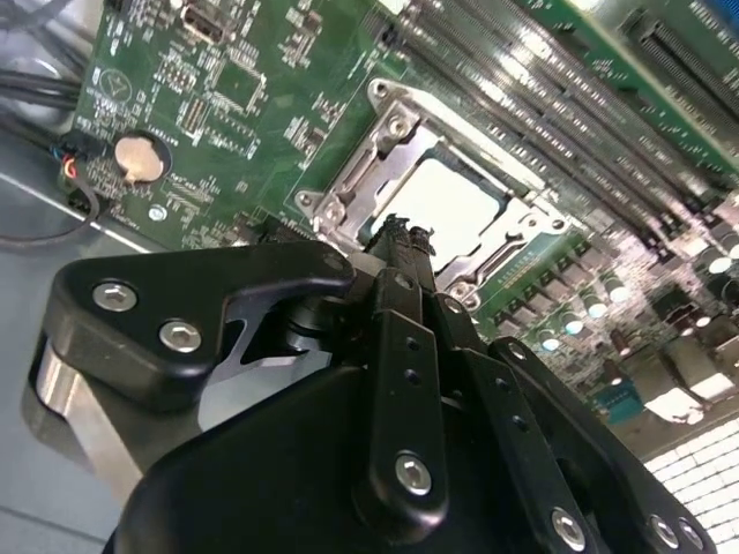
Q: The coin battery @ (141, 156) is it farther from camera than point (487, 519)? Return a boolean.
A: True
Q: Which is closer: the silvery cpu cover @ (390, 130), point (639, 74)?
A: Point (639, 74).
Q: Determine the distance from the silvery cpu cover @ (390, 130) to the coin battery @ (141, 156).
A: 10.2 cm.
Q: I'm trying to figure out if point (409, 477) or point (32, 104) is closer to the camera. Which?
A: Point (409, 477).
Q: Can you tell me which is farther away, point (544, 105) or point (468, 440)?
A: Point (544, 105).
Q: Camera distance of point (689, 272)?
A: 20.6 cm.
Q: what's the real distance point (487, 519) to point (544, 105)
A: 14.6 cm.
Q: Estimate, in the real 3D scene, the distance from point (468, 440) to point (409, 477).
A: 2.5 cm.
